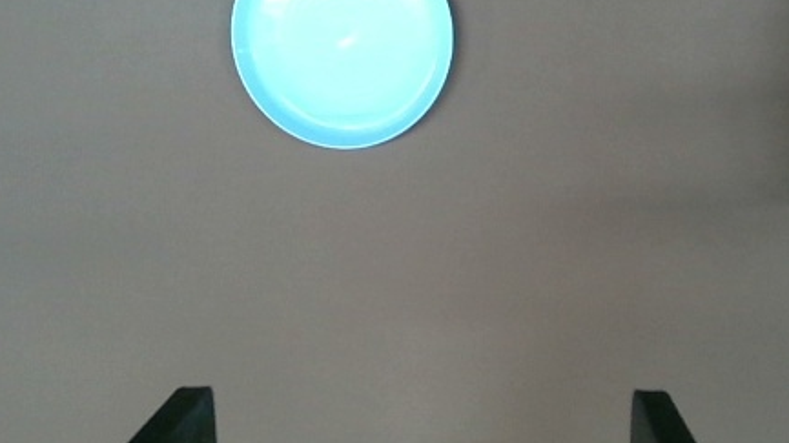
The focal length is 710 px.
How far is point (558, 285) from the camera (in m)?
0.629
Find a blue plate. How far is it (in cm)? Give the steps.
Pixel: (341, 26)
Opposite edges: (232, 35), (452, 35)
Span in pixels = 452 - 232 = 220 px
Real span ≈ 18.3 cm
Depth = focal length · real span / span in pixels = 710 · 18.3 / 220 = 59.1 cm
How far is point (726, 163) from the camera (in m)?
0.599
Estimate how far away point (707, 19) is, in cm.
57.5
